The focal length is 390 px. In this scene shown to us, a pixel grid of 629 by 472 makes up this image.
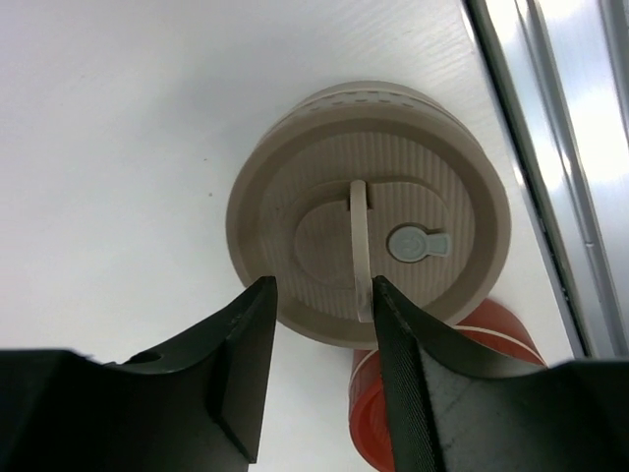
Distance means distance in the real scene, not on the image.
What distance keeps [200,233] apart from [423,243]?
0.143 meters

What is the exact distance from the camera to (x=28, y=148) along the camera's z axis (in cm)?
22.3

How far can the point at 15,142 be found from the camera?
0.222 m

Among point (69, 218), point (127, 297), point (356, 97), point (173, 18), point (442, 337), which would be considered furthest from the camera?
point (127, 297)

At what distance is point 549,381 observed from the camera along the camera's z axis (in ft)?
0.124

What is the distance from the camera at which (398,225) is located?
0.505 ft

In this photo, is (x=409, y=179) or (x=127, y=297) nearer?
(x=409, y=179)

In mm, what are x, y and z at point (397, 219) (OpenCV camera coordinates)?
(31, -7, 153)

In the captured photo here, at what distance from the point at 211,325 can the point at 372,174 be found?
8.4 cm

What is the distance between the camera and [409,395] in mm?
87

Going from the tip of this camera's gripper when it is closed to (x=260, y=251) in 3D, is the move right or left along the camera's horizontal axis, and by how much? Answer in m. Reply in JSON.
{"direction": "left", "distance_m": 0.027}

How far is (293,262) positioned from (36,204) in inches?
7.33

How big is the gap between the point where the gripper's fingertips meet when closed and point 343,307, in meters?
0.036

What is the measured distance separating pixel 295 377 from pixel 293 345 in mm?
34

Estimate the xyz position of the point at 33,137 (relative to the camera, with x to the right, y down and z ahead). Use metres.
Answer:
(-0.165, -0.057, 0.219)

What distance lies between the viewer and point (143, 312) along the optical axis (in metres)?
0.278

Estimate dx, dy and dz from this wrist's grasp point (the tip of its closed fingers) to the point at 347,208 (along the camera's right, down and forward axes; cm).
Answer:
(1.0, -3.0, 0.2)

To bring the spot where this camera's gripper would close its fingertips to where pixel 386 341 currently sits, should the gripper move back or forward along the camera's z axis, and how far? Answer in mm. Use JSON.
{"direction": "back", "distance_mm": 30}

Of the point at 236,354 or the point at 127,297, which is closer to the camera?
the point at 236,354

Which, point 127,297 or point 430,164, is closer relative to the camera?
point 430,164

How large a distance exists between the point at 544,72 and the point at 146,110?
0.646ft

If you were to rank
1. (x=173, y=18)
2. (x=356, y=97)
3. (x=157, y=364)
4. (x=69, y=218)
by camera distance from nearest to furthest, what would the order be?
1. (x=157, y=364)
2. (x=356, y=97)
3. (x=173, y=18)
4. (x=69, y=218)

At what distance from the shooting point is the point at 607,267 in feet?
0.710

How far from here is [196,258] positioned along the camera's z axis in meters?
0.248

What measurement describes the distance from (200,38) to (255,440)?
0.175 metres

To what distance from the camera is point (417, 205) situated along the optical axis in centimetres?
14.9

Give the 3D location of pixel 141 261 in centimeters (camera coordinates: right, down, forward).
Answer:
(-11.9, 1.6, 25.5)
